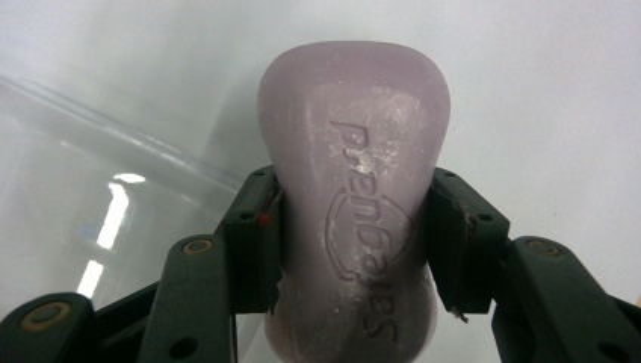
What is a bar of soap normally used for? It is normally used with water for washing hands or the body.
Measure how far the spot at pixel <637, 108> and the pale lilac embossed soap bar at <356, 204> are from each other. Looks like 0.158 m.
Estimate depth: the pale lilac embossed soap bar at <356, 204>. Approximately 0.070 m.
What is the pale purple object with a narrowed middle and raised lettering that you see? It is a bar of soap.
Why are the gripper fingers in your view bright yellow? They aren't bright yellow; the gripper fingers are a dark, nearly black colour.
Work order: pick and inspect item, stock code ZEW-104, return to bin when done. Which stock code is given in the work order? ZEW-104
